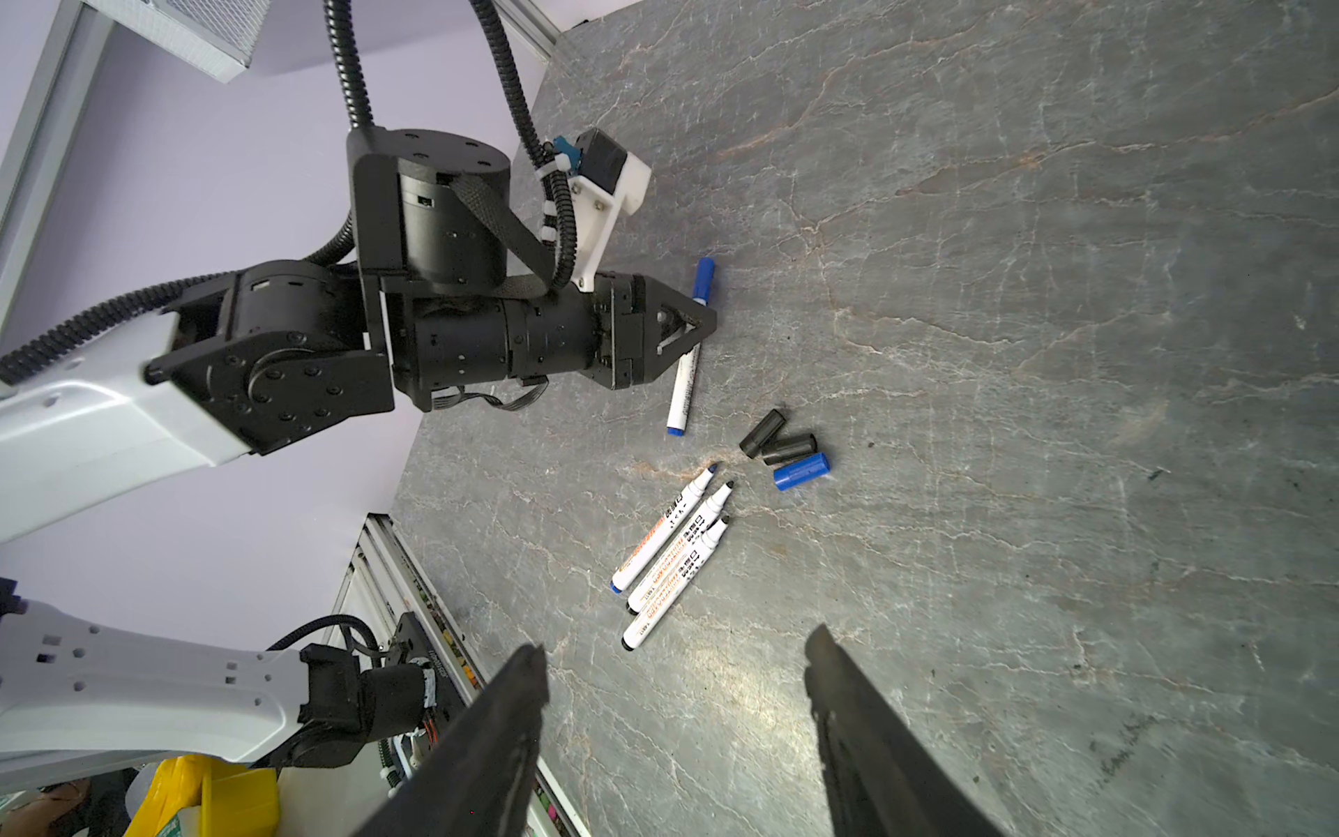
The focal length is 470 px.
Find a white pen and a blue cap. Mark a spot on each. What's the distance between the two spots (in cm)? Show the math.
White pen: pixel (690, 495), depth ≈ 34.3 cm
Blue cap: pixel (816, 466), depth ≈ 28.8 cm
Offset in the image plane ≈ 8.0 cm
Depth offset = 34.3 - 28.8 = 5.5 cm
Straight-line distance = √(offset in the image plane² + depth offset²) = √(8.0² + 5.5²) = 9.7 cm
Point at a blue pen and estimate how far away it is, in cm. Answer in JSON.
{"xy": [685, 373], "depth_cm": 37.0}
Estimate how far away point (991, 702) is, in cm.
22.3
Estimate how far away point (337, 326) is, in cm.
22.5
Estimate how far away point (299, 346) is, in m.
0.211
